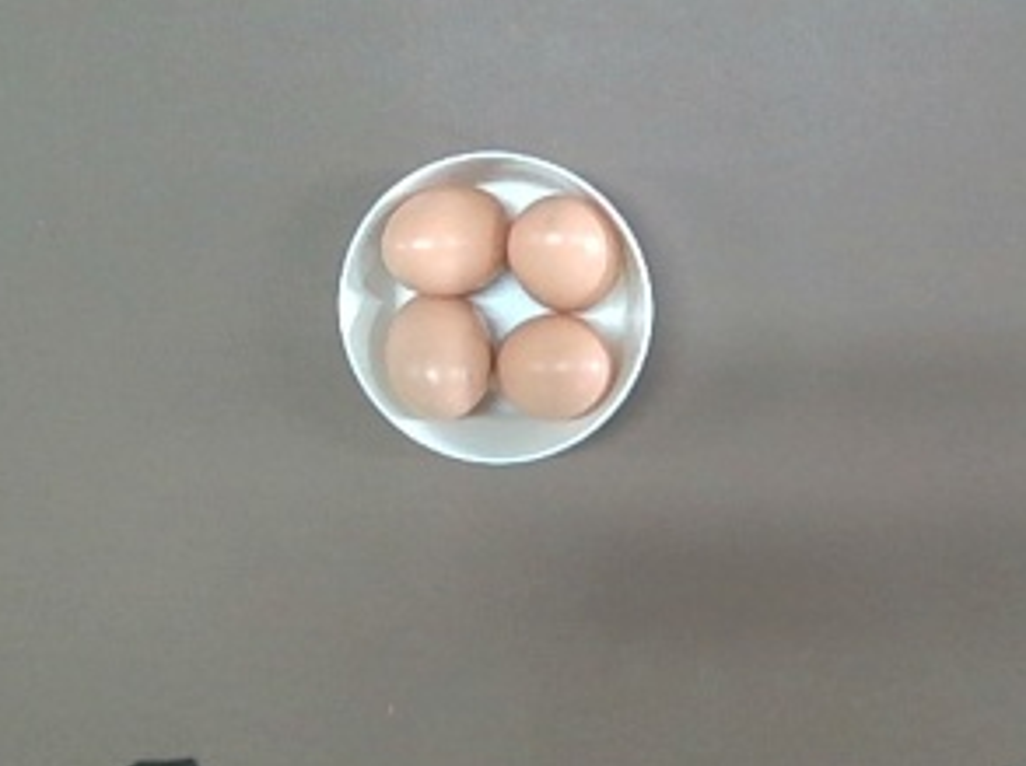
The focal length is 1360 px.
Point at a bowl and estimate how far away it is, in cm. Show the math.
Pixel: (491, 435)
Edge pixels: (495, 152), (495, 463)
Size in pixels = 463 - 152 = 311 px
Physical size ≈ 12.0 cm
Depth = focal length · physical size / size in pixels = 1360 · 12.0 / 311 = 52.5 cm
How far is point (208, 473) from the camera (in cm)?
57.1
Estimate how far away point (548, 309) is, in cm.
52.3
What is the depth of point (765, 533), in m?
0.569
